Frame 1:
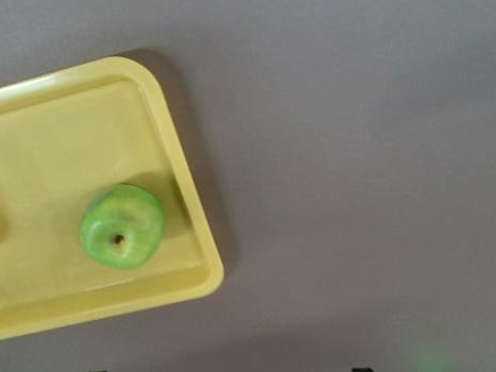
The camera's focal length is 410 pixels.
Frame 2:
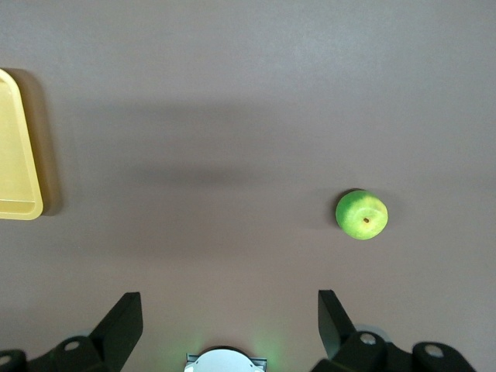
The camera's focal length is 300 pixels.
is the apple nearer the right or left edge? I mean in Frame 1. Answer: left
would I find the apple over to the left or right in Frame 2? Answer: right
